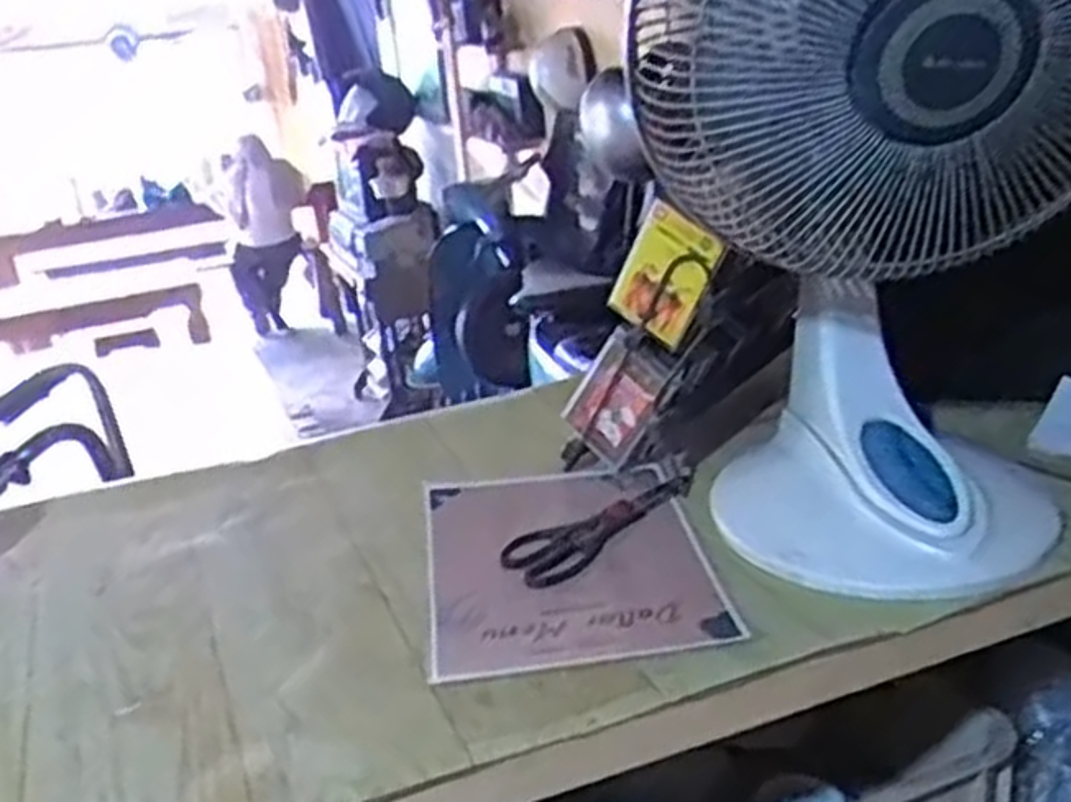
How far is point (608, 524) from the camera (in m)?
0.92
